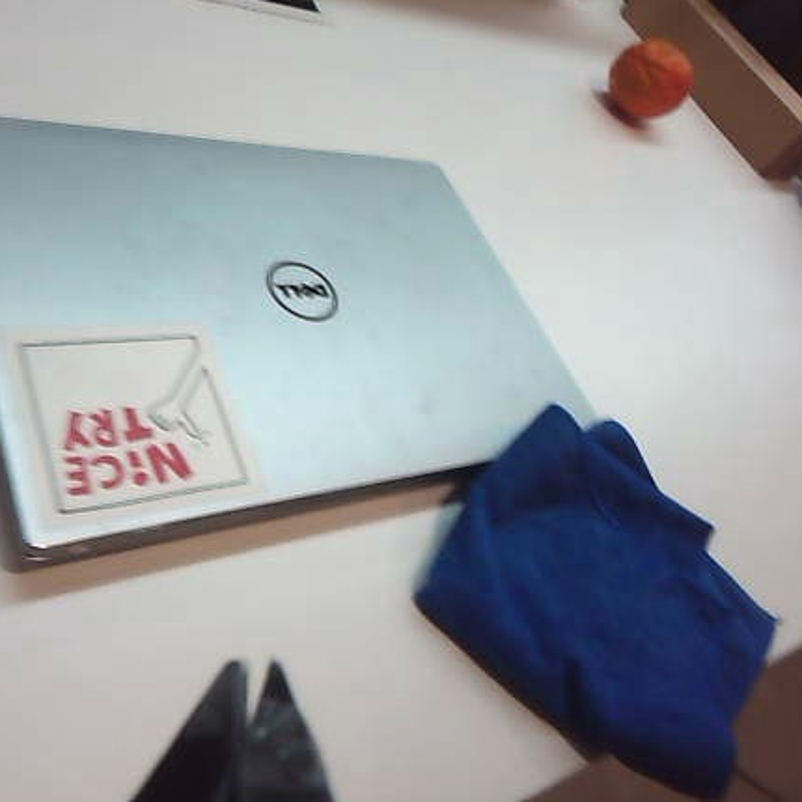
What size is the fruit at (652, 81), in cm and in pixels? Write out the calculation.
True size ≈ 7.4 cm
Opposite edges: (622, 52), (677, 106)
Apparent size = √((677 − 622)² + (106 − 52)²) = 77 px
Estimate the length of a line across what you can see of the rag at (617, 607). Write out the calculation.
True size ≈ 17.0 cm
Opposite edges: (474, 477), (737, 715)
Apparent size = √((737 − 474)² + (715 − 477)²) = 355 px
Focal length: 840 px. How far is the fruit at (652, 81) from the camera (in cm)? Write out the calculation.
Distance from the camera = focal length × true size ÷ apparent size = 840 × 7.4 ÷ 77 = 80.7 cm
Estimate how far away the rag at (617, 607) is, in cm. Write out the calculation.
Distance from the camera = focal length × true size ÷ apparent size = 840 × 17.0 ÷ 355 = 40.2 cm
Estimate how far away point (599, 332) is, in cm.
58.2
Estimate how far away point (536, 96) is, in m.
0.786
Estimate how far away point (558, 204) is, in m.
0.672
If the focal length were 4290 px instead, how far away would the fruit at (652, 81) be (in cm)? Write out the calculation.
Distance from the camera = focal length × true size ÷ apparent size = 4290 × 7.4 ÷ 77 = 412.3 cm
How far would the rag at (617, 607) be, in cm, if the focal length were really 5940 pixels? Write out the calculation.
Distance from the camera = focal length × true size ÷ apparent size = 5940 × 17.0 ÷ 355 = 284.5 cm
